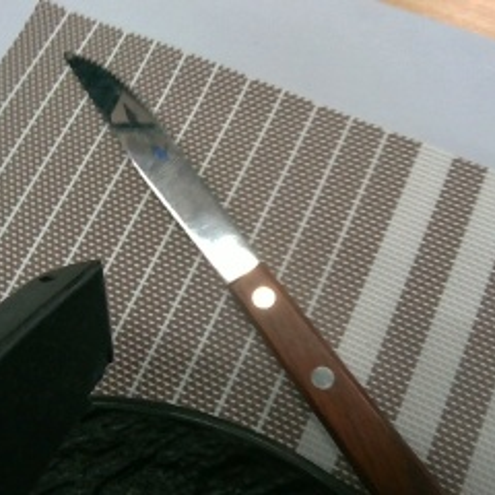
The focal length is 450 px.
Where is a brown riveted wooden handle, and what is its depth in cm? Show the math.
Location: (392, 473)
Edges: (311, 406), (350, 375)
Span in the image = √((350 − 311)² + (406 − 375)²) = 50 px
Actual span ≈ 1.3 cm
Depth = focal length × actual span ÷ span in the image = 450 × 1.3 ÷ 50 = 11.7 cm
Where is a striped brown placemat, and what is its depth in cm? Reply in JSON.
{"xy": [421, 248], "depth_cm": 13.9}
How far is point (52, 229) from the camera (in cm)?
14.5
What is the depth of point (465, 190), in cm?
14.3
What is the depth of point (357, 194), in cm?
14.4
